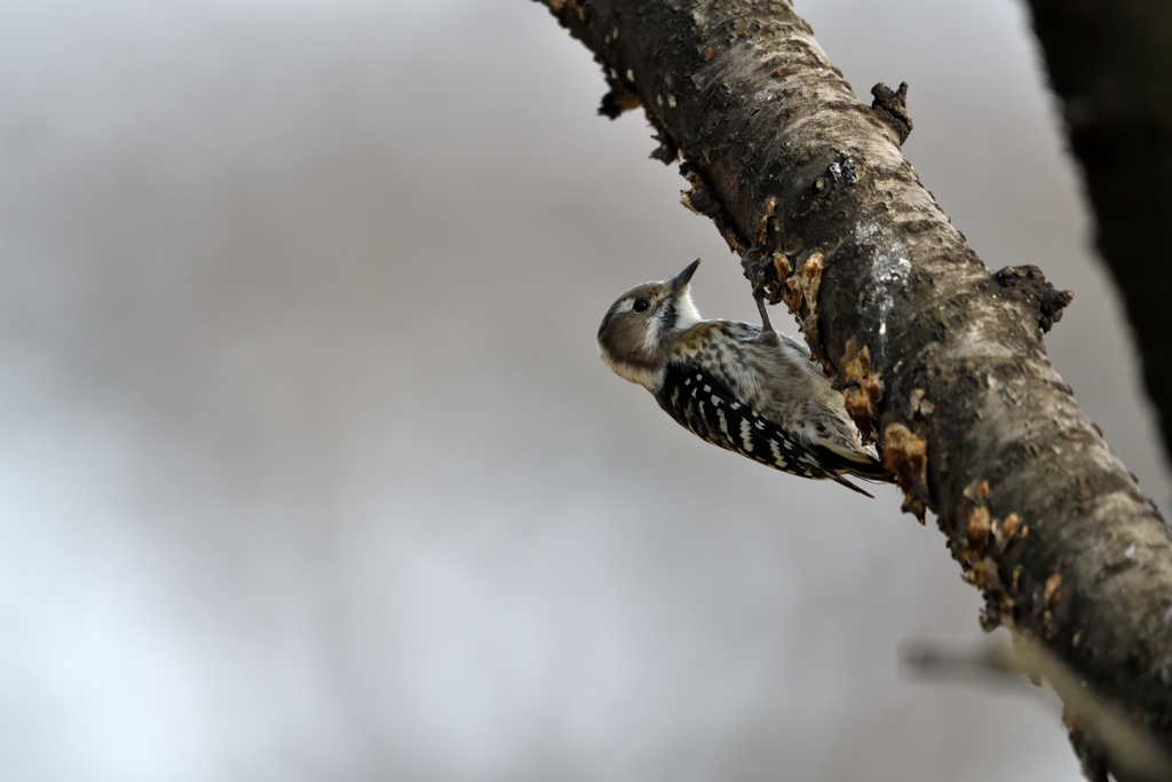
The width across the small bird works out to 52 mm.
At its longest, the small bird measures roughly 130 mm.
From the viewpoint of this photo, the small bird is 574 mm away.
